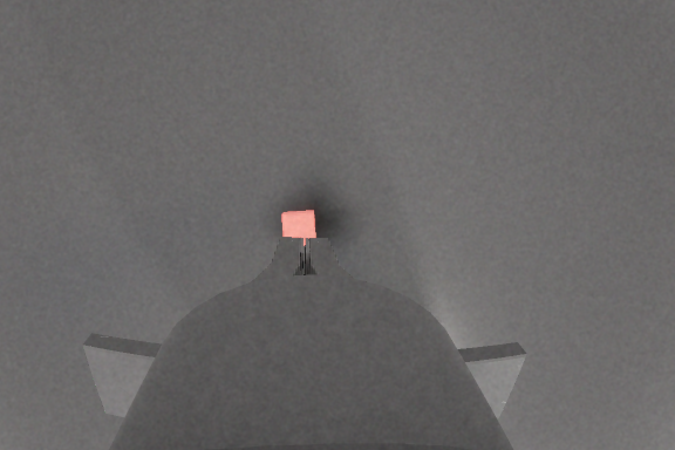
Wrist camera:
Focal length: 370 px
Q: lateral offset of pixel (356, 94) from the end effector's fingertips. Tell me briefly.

40 mm right to line up with pixel (356, 94).

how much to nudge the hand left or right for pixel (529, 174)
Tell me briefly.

Maybe 179 mm right.

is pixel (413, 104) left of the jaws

No

